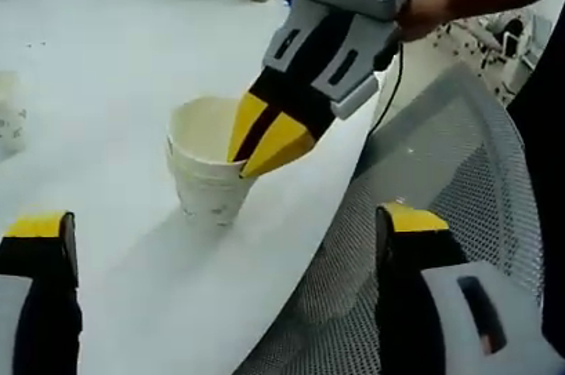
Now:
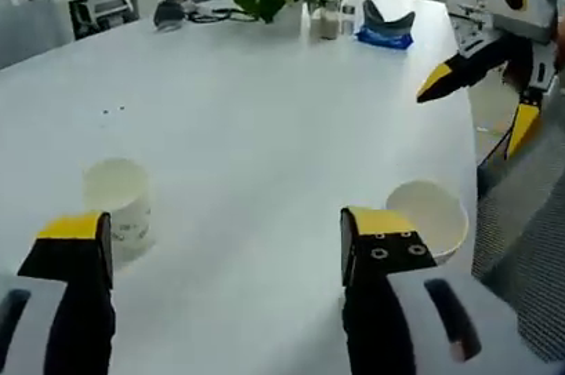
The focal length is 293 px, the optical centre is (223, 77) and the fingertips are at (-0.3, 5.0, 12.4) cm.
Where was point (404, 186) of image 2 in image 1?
[196, 101]
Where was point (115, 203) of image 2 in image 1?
out of view
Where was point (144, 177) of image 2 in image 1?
[21, 82]
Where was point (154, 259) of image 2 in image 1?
[24, 160]
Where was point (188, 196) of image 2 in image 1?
[68, 114]
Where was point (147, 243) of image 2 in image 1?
[21, 145]
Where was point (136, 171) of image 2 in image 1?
[17, 77]
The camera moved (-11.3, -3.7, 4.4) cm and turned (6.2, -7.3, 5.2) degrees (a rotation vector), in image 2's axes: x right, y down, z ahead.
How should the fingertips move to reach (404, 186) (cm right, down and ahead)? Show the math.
Same point in image 1: (196, 101)
Lens distortion: too large to triangulate
Depth ≈ 18.5 cm
Right of the camera ≈ 14.1 cm
Down from the camera ≈ 8.6 cm
From the fingertips = (right, down, depth) - fingertips = (14.1, 8.6, 18.5) - (-0.3, 5.0, 12.4) = (14.4, 3.6, 6.1) cm
If I closed now, would that point be between the fingertips? no
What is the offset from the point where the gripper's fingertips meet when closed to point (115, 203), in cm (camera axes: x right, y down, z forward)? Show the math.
Same point in image 1: out of view, so can't triangulate
Depth ≈ 22.4 cm
Right of the camera ≈ -9.3 cm
Down from the camera ≈ 10.9 cm
From the fingertips = (right, down, depth) - fingertips = (-9.3, 10.9, 22.4) - (-0.3, 5.0, 12.4) = (-9.0, 5.9, 10.0) cm
If I closed now, would that point be between the fingertips? no
